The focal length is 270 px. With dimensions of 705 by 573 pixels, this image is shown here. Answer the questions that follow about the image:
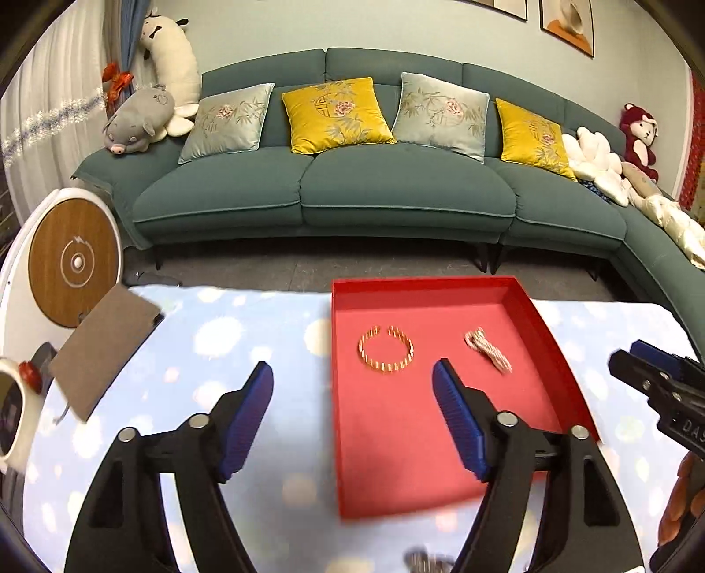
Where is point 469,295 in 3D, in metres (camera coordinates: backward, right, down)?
(-0.327, 0.146, -0.002)

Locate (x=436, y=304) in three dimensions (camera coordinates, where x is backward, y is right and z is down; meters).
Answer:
(-0.334, 0.104, 0.011)

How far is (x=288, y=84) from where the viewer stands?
1.029 m

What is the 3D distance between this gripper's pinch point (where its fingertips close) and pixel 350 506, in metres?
0.141

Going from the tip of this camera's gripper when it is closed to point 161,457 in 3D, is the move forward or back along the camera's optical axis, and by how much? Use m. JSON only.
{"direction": "back", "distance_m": 0.074}

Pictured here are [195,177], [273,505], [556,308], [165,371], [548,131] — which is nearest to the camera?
[273,505]

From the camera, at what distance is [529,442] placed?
0.060 metres

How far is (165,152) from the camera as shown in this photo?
0.891m

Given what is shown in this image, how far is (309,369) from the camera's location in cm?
27.4

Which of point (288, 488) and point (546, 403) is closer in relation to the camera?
point (288, 488)

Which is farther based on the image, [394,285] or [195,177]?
[195,177]

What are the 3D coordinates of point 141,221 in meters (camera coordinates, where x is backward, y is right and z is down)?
(-0.775, -0.804, -0.285)

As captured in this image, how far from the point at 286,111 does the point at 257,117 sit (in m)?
0.134

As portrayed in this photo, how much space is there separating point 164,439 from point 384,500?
0.608 feet

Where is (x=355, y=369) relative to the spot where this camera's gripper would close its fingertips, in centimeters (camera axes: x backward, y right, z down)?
(-14.3, 0.2, 4.0)

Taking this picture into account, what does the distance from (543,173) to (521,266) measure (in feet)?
1.427

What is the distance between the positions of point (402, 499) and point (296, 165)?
3.024ft

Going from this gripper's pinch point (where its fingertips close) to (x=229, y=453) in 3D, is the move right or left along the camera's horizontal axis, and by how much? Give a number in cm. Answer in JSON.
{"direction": "left", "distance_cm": 3.7}

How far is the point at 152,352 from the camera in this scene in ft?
0.900

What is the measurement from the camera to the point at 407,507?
171mm

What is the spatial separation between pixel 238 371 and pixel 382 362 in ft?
0.505

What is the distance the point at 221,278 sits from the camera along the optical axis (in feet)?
3.220

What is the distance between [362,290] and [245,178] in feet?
2.276

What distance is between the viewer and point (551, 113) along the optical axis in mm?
978

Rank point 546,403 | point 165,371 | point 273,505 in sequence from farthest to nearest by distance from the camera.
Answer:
1. point 165,371
2. point 546,403
3. point 273,505

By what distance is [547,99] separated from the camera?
94.6 cm

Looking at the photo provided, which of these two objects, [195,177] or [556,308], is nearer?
[556,308]
